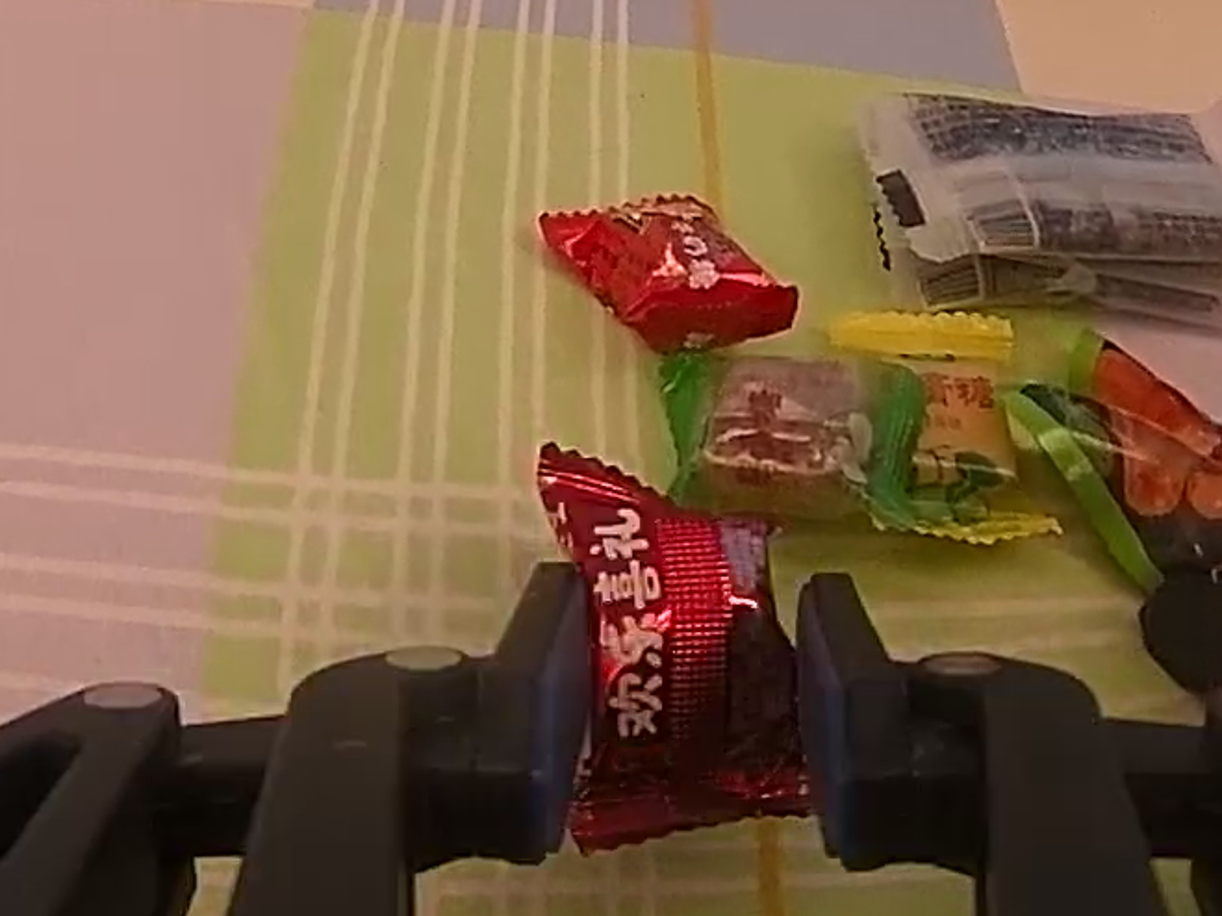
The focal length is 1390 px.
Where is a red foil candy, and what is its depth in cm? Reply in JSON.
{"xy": [690, 653], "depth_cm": 14.7}
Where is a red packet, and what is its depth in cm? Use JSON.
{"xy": [668, 269], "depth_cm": 21.4}
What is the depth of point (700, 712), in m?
0.147
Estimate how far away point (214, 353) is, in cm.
20.1
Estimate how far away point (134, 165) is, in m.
0.218
